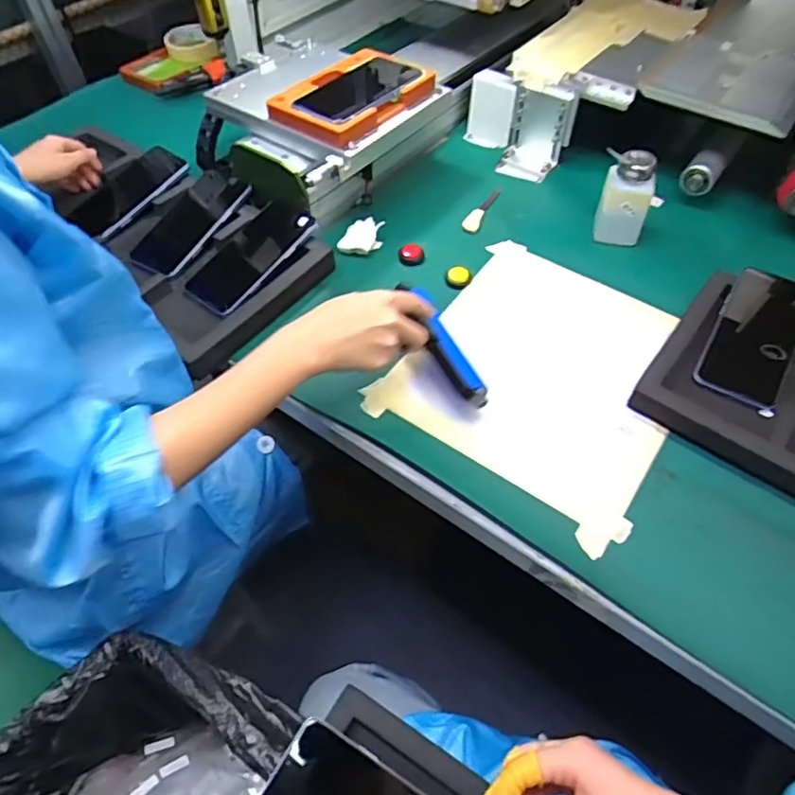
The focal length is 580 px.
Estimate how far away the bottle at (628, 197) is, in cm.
72.7
